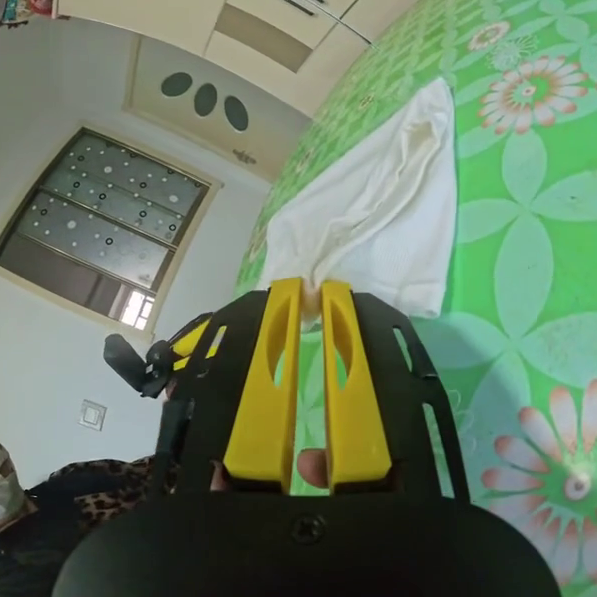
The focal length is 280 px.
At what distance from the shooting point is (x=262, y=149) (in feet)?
7.056

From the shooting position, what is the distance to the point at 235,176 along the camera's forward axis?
2.417 m

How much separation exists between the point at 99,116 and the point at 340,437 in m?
3.085

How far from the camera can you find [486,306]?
0.408 ft

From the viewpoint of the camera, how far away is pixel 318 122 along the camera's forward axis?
0.715m

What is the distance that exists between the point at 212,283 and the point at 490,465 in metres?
2.229

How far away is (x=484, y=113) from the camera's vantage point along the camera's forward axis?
0.549ft

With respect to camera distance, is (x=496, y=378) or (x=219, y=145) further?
(x=219, y=145)

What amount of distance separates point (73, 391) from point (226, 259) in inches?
60.05

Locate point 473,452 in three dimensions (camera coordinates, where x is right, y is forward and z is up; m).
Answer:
(0.079, 0.099, -0.069)

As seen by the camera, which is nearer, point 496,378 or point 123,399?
point 496,378

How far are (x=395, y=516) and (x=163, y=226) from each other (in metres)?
2.437

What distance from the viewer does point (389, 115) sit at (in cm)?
31.9

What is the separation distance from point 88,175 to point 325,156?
93.91 inches

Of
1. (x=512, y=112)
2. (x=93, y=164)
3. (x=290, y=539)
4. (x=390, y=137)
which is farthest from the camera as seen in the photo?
(x=93, y=164)

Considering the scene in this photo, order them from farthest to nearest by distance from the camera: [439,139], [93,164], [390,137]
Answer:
[93,164], [390,137], [439,139]

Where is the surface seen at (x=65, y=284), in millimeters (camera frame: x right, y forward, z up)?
(-1724, 1682, 138)

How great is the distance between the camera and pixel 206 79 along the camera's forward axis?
1.622 m

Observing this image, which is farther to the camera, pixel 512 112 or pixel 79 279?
pixel 79 279

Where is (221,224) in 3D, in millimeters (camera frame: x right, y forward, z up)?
(-651, 2299, 628)

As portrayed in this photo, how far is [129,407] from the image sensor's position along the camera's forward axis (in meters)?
1.652

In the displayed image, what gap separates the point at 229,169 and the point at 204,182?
0.839 ft

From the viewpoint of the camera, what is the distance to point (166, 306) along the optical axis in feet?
6.525
